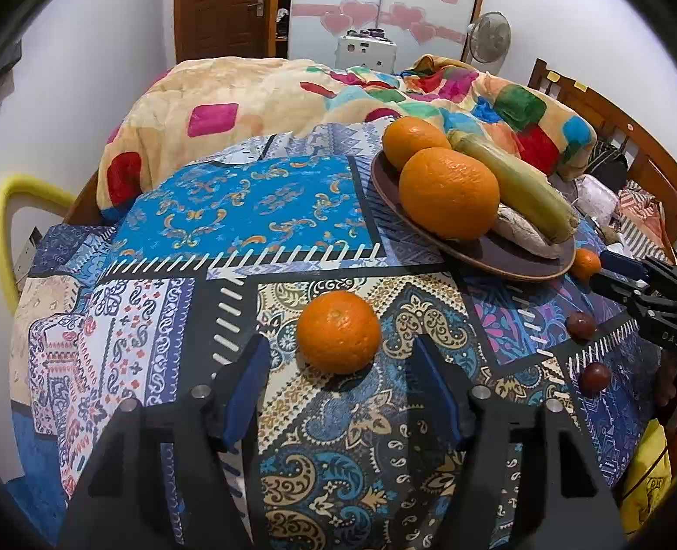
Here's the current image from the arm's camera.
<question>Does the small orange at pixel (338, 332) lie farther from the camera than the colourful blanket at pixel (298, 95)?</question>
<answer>nope</answer>
